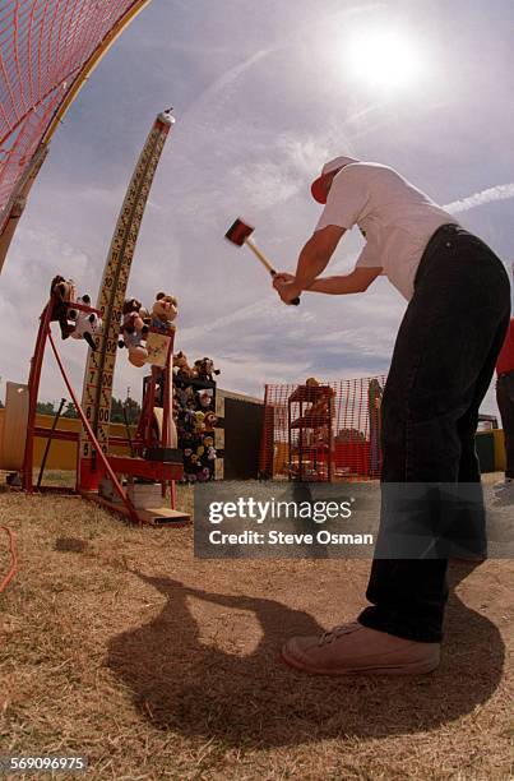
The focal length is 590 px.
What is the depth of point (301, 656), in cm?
174.0
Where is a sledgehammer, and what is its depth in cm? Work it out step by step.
Location: (244, 238)
Endpoints: (232, 225), (299, 303)
Apparent size = √((299 − 232)² + (303 − 225)²) = 103 px
Actual size ≈ 63.4 cm
Distance from the camera = focal length × actual size / apparent size = 590 × 63.4 / 103 = 363.2 cm
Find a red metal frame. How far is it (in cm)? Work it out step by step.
Location: (106, 462)
Endpoints: (35, 347), (175, 505)
Apparent size = √((175 − 35)² + (505 − 347)²) = 211 px
Actual size ≈ 135.8 cm
Distance from the camera = focal length × actual size / apparent size = 590 × 135.8 / 211 = 379.7 cm
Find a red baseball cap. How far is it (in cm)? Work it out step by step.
Location: (328, 170)
Endpoints: (313, 197), (343, 157)
Apparent size = √((343 − 313)² + (197 − 157)²) = 50 px
Actual size ≈ 20.7 cm
Distance from the camera = focal length × actual size / apparent size = 590 × 20.7 / 50 = 244.3 cm
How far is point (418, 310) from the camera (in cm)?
184.7
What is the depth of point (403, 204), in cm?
202.3
